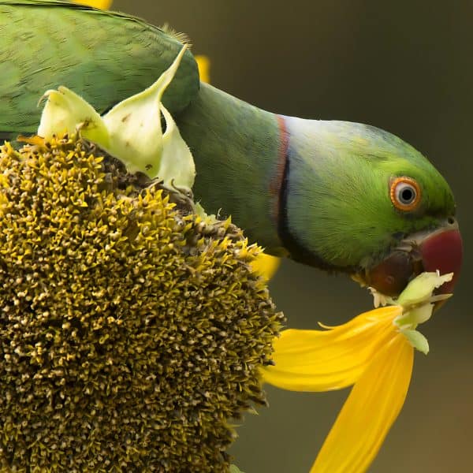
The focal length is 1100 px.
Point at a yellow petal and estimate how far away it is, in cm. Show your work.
Location: (329, 351)
Edge pixels: (263, 380), (400, 312)
Size in the image = √((400 − 263)² + (380 − 312)²) = 153 px
True size ≈ 3.6 cm
Depth = focal length × true size ÷ size in the image = 1100 × 3.6 ÷ 153 = 25.9 cm
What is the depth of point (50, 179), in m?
0.19
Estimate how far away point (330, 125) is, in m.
0.29
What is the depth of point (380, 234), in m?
0.27
